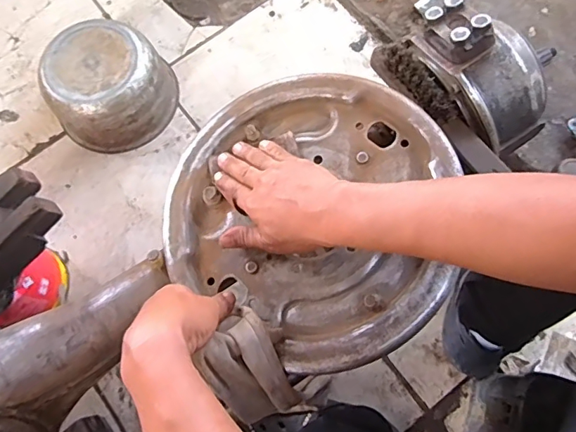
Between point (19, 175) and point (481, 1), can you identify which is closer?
point (19, 175)

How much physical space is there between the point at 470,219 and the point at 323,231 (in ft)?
0.402

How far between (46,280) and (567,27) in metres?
1.064

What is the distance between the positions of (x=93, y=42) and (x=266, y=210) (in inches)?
23.93

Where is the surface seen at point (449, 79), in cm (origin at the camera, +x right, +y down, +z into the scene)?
(17.0, -14.4, 49.3)

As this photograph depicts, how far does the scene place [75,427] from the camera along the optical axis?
629mm

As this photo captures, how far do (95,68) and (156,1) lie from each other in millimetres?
266

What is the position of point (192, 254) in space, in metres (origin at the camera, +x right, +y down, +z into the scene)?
(-0.098, 0.039, 0.491)

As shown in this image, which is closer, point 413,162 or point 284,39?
point 413,162

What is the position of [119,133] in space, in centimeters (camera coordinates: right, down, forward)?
(-30.1, -14.8, 86.5)

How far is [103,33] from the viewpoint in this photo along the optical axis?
849 millimetres

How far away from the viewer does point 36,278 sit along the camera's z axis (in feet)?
2.503

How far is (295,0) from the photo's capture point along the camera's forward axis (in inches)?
38.85

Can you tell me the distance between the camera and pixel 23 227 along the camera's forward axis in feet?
2.155

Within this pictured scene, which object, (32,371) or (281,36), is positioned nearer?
(32,371)

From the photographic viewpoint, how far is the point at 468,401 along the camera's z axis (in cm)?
73.7

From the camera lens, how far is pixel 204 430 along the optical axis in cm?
31.3

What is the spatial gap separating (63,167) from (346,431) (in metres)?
0.696

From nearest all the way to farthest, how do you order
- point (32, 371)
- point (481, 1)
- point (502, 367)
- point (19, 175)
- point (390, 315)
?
1. point (390, 315)
2. point (32, 371)
3. point (19, 175)
4. point (502, 367)
5. point (481, 1)

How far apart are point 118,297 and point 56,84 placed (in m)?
0.505

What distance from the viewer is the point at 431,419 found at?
0.739 meters

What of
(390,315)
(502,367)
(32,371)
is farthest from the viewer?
(502,367)

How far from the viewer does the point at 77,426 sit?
0.630m
